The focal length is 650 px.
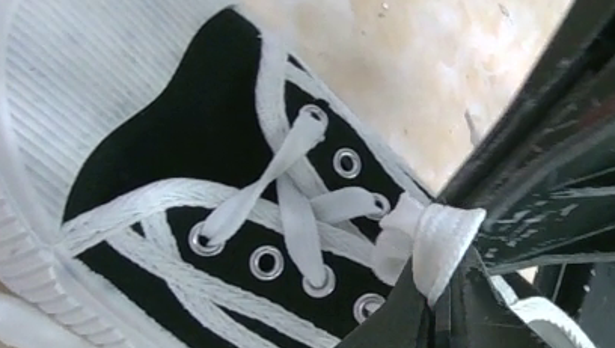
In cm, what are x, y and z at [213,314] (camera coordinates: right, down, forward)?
(-2.2, 3.5, 17.1)

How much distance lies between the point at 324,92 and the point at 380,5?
93 mm

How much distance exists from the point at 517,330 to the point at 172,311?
3.98 inches

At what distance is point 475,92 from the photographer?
0.296 m

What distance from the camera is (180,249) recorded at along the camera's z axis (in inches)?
6.63

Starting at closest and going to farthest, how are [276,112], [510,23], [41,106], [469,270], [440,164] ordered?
[469,270] → [41,106] → [276,112] → [440,164] → [510,23]

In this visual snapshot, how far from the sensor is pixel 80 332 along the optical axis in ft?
0.587

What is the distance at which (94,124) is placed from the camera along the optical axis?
16.3 centimetres

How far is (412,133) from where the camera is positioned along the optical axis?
27.2cm

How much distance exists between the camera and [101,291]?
0.168 metres

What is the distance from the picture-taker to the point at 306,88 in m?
0.185

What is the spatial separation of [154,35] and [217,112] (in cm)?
2.4

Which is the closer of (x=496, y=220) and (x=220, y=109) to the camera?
(x=496, y=220)

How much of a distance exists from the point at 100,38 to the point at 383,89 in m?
0.128

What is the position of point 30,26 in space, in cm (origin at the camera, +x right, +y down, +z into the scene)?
(-5.9, -3.2, 15.7)

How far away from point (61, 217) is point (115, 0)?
52 millimetres

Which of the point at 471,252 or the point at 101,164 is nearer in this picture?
the point at 471,252

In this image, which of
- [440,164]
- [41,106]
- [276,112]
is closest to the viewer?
[41,106]

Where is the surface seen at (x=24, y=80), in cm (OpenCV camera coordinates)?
(-6.0, -2.0, 15.6)

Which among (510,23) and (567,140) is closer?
(567,140)

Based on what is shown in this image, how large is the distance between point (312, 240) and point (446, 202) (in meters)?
0.038

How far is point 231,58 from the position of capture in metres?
0.180

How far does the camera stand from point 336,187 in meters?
0.181
